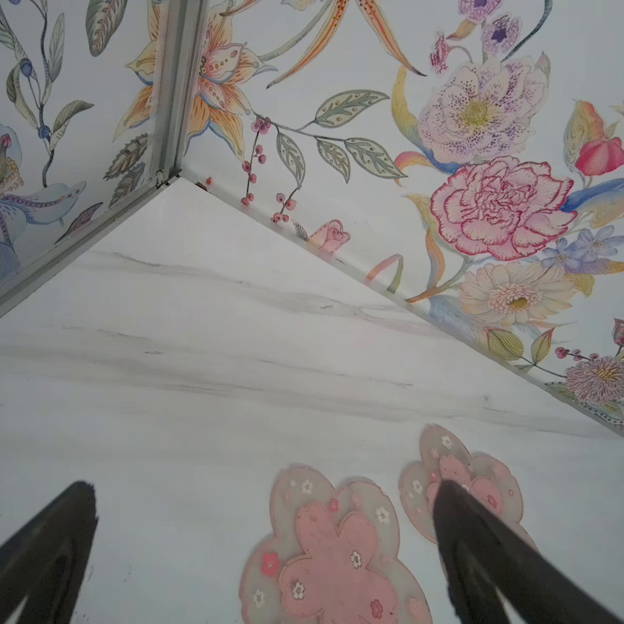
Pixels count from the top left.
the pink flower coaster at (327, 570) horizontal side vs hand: right
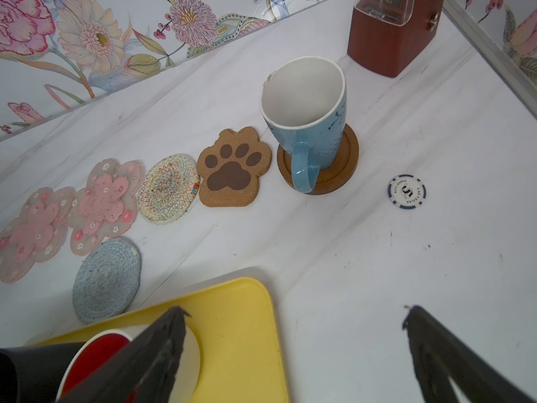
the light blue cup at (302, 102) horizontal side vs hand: right
